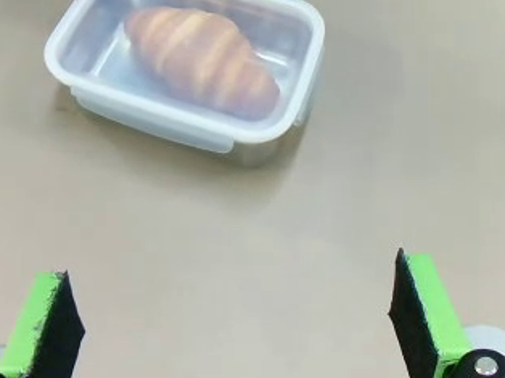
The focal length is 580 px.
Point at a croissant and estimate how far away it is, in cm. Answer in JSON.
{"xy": [203, 57], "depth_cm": 43.6}
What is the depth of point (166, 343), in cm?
36.3
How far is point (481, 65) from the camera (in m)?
0.493
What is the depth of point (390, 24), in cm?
51.4
